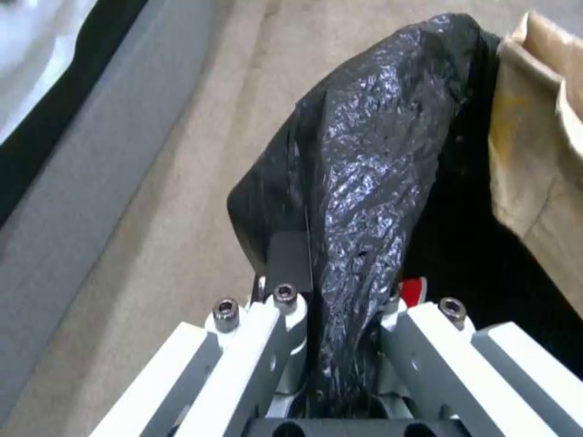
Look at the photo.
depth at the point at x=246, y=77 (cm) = 78.3
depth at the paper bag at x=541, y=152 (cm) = 15.0
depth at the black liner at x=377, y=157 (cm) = 10.9
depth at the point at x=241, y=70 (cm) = 79.4
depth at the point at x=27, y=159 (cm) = 35.3
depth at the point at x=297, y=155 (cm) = 12.8
